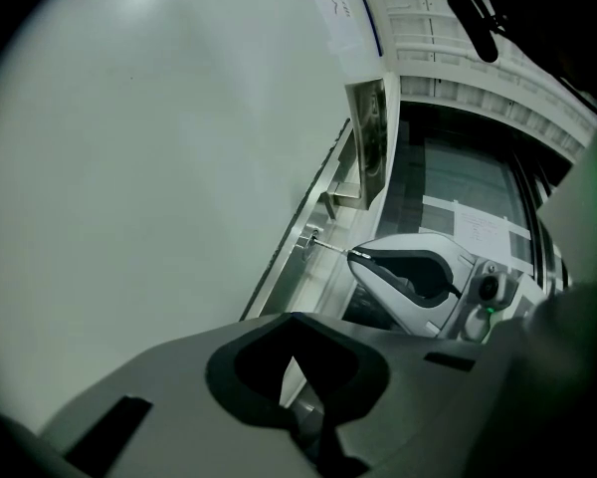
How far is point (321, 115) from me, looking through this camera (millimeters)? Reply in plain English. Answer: In this image, the depth of point (321, 115) is roughly 139 millimeters.
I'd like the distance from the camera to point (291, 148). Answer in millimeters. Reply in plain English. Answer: The camera sees point (291, 148) at a depth of 118 millimeters.
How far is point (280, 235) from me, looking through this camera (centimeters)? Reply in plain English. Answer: From the lens, point (280, 235) is about 14.2 centimeters away.
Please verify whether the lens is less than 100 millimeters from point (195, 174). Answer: Yes
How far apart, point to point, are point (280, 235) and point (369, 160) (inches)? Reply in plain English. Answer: A straight line from point (280, 235) to point (369, 160) would be 4.2 inches long.
